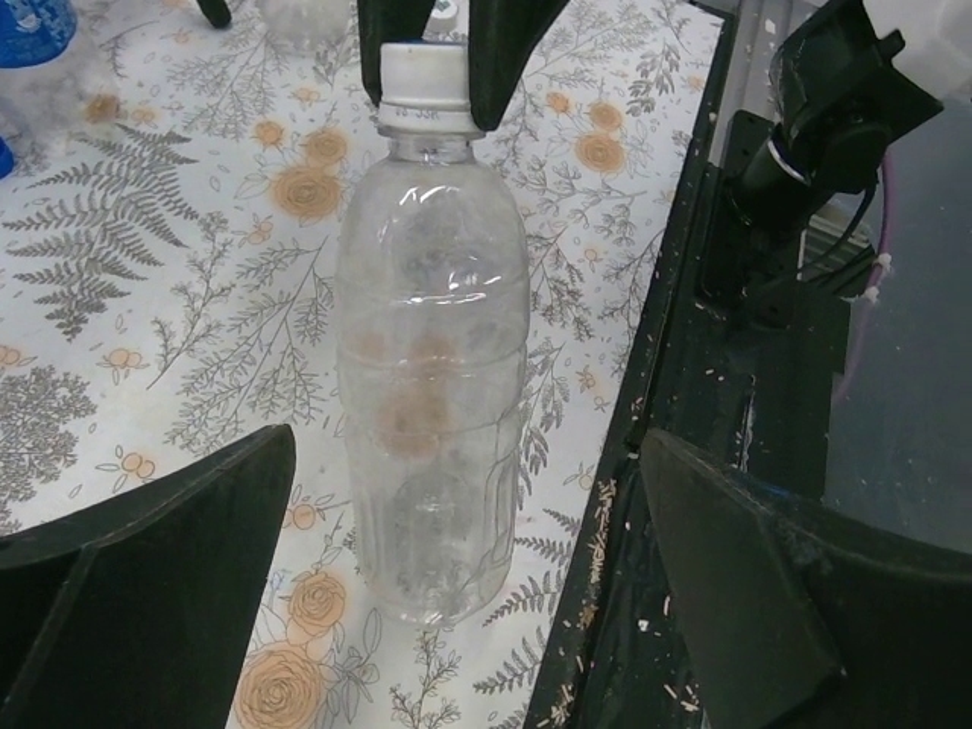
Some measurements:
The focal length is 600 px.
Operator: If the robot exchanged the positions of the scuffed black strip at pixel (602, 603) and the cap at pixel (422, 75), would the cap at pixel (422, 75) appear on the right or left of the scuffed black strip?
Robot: right
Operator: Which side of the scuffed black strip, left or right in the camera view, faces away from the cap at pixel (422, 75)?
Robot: right
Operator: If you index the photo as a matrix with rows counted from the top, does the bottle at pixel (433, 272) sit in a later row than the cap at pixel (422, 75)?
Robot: yes
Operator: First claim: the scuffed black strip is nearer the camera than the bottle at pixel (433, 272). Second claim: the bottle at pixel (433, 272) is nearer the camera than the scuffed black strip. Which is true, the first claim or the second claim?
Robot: the second claim
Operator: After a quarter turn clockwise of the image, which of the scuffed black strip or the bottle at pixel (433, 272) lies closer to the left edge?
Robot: the scuffed black strip
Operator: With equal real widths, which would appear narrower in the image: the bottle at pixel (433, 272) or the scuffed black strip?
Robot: the scuffed black strip
